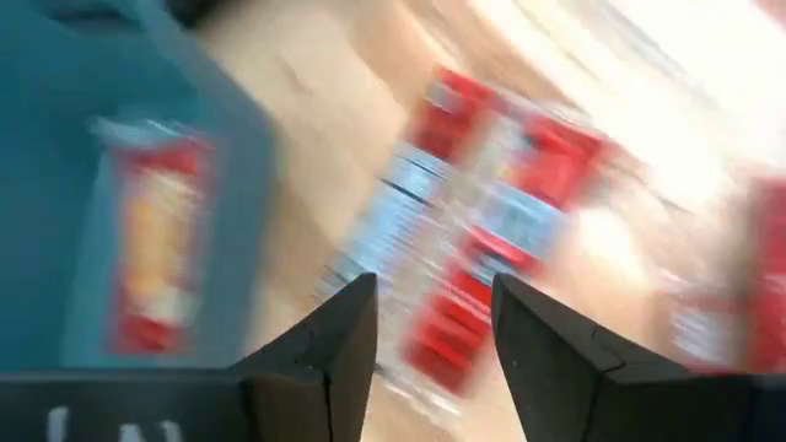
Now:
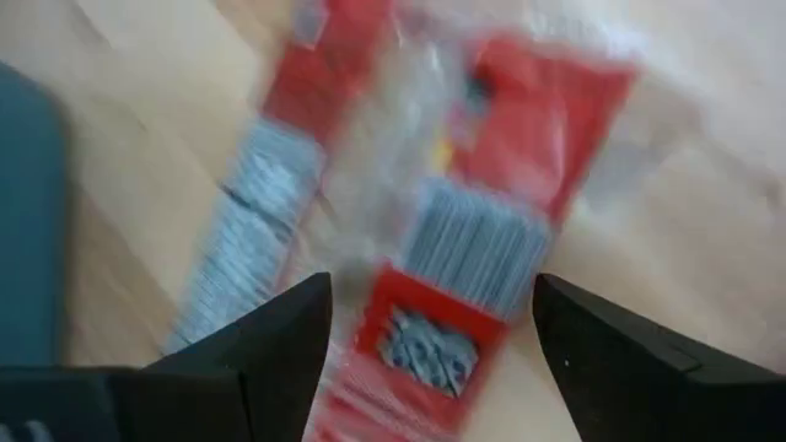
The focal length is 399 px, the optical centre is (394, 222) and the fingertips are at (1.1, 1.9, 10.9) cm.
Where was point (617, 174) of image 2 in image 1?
[590, 189]
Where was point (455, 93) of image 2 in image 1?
[517, 143]
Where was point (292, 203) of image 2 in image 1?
[425, 188]
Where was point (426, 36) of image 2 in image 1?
[505, 111]
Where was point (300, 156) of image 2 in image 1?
[431, 166]
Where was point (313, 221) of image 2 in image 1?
[438, 200]
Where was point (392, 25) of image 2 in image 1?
[487, 104]
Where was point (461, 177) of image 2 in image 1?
[520, 185]
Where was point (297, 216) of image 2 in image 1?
[428, 194]
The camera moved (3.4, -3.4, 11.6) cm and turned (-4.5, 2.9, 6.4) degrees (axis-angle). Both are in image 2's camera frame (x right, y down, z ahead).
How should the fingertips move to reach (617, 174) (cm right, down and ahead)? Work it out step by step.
Same point in image 1: (590, 189)
Lens distortion: small
Corrected for the turn = (590, 189) rotated by (4.5, -2.9, -6.4) degrees = (561, 138)
Shift in x = 561 - 617 = -56 px
Pixels from centre = 561 - 394 = 167 px
Depth = (focal length * move right - pixels from centre * move ahead) / shift = (399 * 3.4 - 167 * 11.6) / (-56) = (1356.6 - 1937.2) / (-56) = -580.6 / (-56) = 10.4 cm
Right of the camera = (x - centre x) * depth / focal length = (617 - 394) * 10.4 / 399 = 5.8 cm
Down from the camera = (y - centre y) * depth / focal length = (174 - 222) * 10.4 / 399 = -1.3 cm
From the fingertips = (right, down, depth) - fingertips = (5.8, -1.3, 10.4) - (1.1, 1.9, 10.9) = (4.7, -3.2, -0.5) cm
Would the fingertips close on that exact spot? no
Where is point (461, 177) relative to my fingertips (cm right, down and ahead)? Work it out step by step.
Same point in image 1: (520, 185)
Lens distortion: small
Corrected for the turn = (520, 185) rotated by (4.5, -2.9, -6.4) degrees = (493, 141)
Shift in y = 141 - 177 = -36 px
Pixels from centre = 141 - 222 = -81 px
Depth = (focal length * move down - pixels from centre * move ahead) / shift = (399 * (-3.4) - (-81) * 11.6) / (-36) = (-1356.6 - (-939.6)) / (-36) = -417 / (-36) = 11.6 cm
Right of the camera = (x - centre x) * depth / focal length = (461 - 394) * 11.6 / 399 = 1.9 cm
Down from the camera = (y - centre y) * depth / focal length = (177 - 222) * 11.6 / 399 = -1.3 cm
From the fingertips = (right, down, depth) - fingertips = (1.9, -1.3, 11.6) - (1.1, 1.9, 10.9) = (0.8, -3.2, 0.7) cm
Would the fingertips close on that exact spot? no
